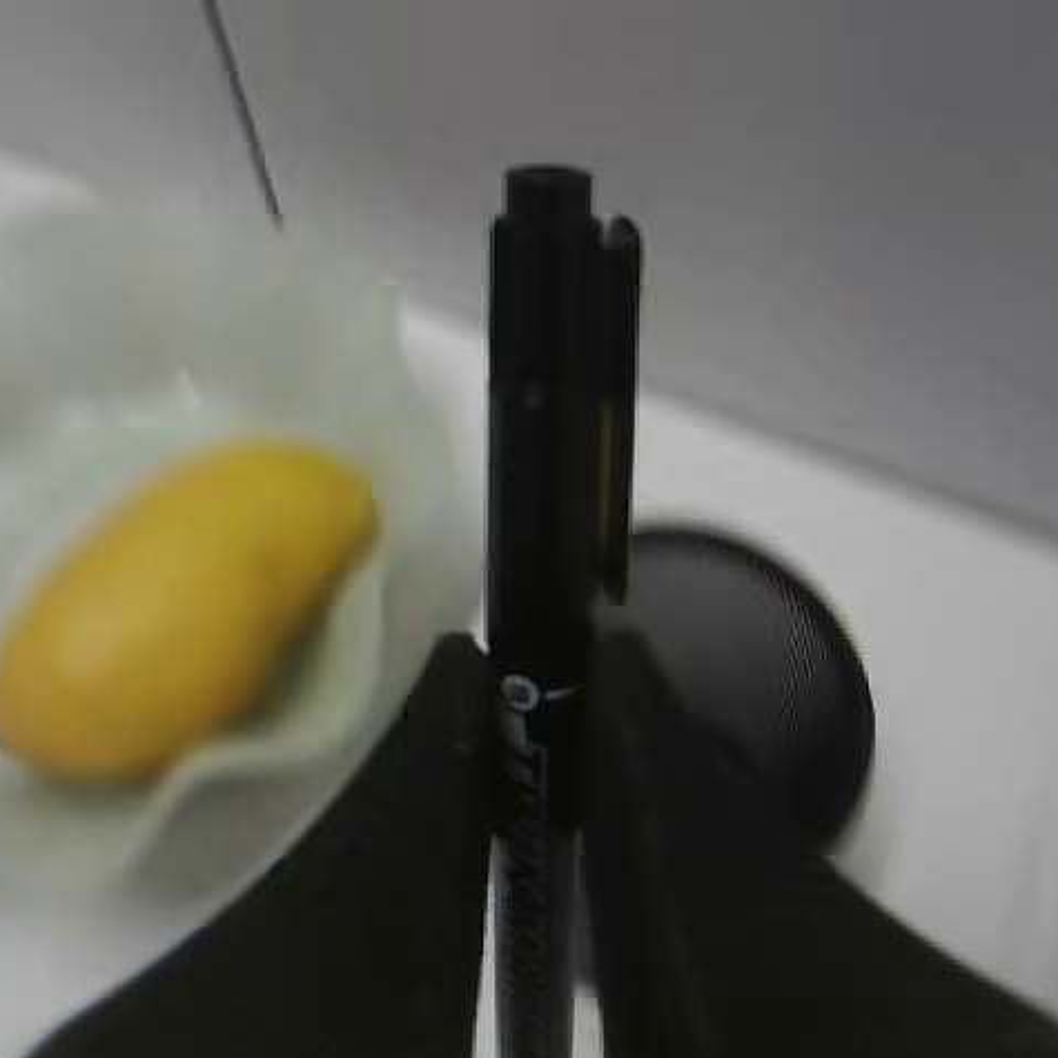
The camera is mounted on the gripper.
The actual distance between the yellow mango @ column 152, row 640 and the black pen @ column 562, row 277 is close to 0.246 metres.
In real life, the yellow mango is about 0.126 metres long.
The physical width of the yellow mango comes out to 0.070 metres.
